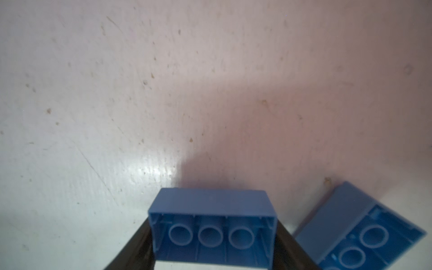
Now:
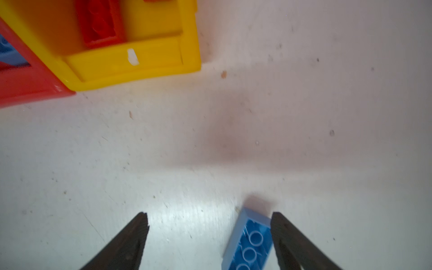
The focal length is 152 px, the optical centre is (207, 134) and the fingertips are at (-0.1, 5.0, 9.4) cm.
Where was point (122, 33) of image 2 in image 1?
out of view
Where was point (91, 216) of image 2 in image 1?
[91, 154]
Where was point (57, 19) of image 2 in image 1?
out of view
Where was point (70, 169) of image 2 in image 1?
[54, 73]
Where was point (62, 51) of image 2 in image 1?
out of view
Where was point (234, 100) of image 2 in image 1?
out of view
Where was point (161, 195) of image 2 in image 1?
[203, 139]
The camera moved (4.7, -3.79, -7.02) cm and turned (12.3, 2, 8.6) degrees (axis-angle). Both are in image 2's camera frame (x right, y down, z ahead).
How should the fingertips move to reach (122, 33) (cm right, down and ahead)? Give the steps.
In image 1: out of view, so can't triangulate
Depth ≈ 15.4 cm
Right of the camera ≈ -8.6 cm
Down from the camera ≈ -9.6 cm
Offset = (right, down, depth) - fingertips = (-8.6, -9.6, 15.4) - (-0.1, 5.0, 9.4) = (-8.5, -14.6, 6.0) cm
If I closed now, would that point be between the fingertips? no
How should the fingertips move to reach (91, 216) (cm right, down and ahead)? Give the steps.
In image 1: (91, 154)
Lens distortion: small
With the camera's turn undone = (91, 154) rotated by (-12.3, -2, -8.6) degrees = (81, 210)
Parallax in x = 81 - 91 = -10 px
Pixels from centre = 81 - 207 = -126 px
Depth = (focal length × move right - pixels from centre × move ahead) / parallax = (152 × 4.7 - (-126) × (-7.02)) / (-10) = (714.4 - 884.52) / (-10) = -170.12 / (-10) = 17.0 cm
Right of the camera ≈ -13.0 cm
Down from the camera ≈ 8.6 cm
Offset = (right, down, depth) - fingertips = (-13.0, 8.6, 17.0) - (-0.1, 5.0, 9.4) = (-12.9, 3.6, 7.6) cm
If I closed now, would that point be between the fingertips? no
